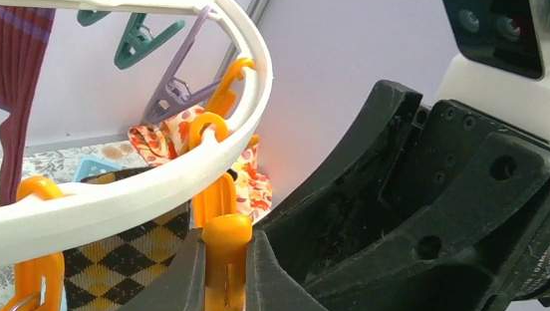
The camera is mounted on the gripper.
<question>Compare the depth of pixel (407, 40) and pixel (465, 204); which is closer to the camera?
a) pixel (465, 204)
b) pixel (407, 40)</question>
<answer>a</answer>
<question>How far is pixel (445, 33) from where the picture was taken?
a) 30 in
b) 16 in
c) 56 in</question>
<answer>a</answer>
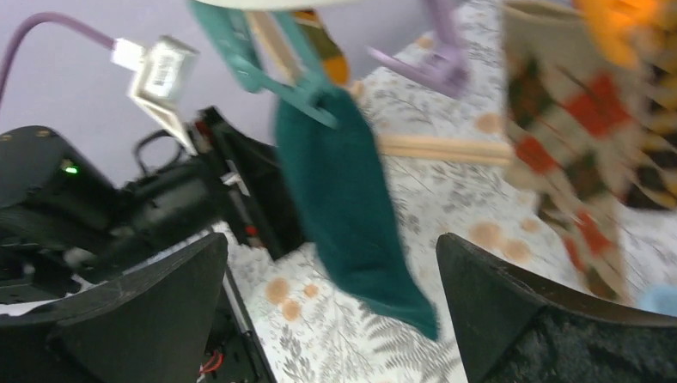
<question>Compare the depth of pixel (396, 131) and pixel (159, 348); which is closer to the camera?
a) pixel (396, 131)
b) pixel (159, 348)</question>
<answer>b</answer>
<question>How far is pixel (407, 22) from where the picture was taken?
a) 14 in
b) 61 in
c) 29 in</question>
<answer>c</answer>
